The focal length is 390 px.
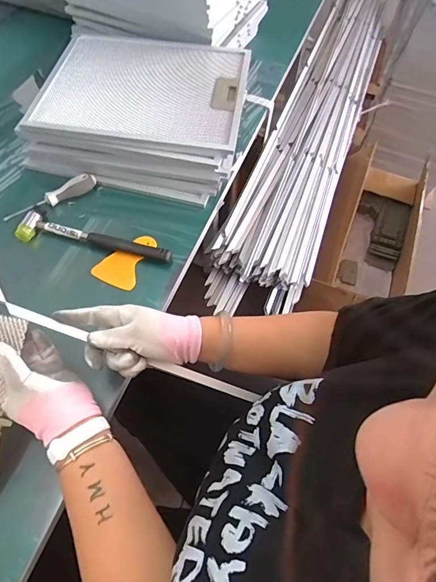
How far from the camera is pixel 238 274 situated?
792 mm

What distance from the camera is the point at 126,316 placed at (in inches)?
18.09

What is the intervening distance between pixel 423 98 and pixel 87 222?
1.239 metres

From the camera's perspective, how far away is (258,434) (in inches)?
14.43

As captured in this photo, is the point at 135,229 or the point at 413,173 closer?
the point at 135,229

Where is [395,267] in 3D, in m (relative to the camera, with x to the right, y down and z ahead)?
(0.503, -0.067, 1.111)

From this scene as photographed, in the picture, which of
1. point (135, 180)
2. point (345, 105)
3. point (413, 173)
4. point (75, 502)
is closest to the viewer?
point (75, 502)

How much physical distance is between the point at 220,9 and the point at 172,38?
0.124 metres

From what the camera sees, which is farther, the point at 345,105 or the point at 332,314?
the point at 345,105

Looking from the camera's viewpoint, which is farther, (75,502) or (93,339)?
(93,339)

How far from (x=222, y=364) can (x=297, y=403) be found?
0.537 feet

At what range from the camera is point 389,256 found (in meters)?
1.122

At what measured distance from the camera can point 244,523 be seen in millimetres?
287

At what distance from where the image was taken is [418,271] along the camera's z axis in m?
1.997

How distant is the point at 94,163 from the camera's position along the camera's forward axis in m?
0.661

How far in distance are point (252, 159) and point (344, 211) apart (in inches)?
15.60

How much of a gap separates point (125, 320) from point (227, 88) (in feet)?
1.507

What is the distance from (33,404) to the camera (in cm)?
41.0

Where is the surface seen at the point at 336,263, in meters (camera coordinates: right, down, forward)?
(0.332, -0.077, 1.100)

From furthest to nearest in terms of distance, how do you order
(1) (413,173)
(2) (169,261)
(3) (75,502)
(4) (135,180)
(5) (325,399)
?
(1) (413,173)
(4) (135,180)
(2) (169,261)
(3) (75,502)
(5) (325,399)

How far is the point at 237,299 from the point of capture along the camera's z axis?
80.9cm

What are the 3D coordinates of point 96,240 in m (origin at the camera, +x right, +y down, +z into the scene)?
(-0.188, -0.078, 0.609)

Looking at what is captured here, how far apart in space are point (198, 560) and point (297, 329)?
0.862ft
